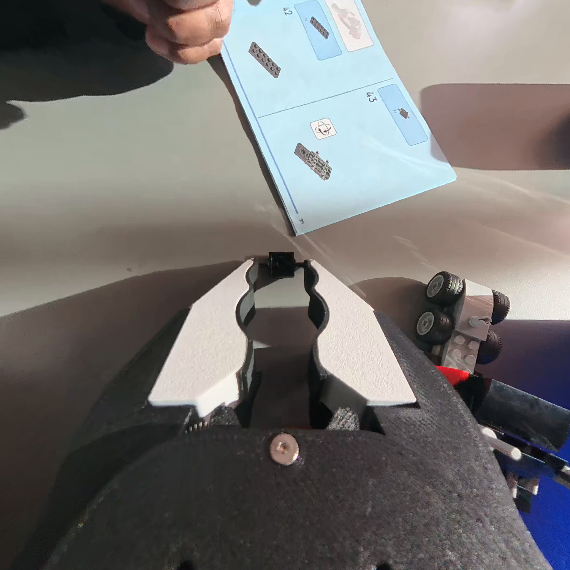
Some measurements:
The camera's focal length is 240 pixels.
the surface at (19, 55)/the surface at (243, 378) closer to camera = the surface at (243, 378)
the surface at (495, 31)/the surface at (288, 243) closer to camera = the surface at (288, 243)
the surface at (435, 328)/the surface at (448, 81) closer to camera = the surface at (435, 328)
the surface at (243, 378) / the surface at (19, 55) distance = 298 millimetres
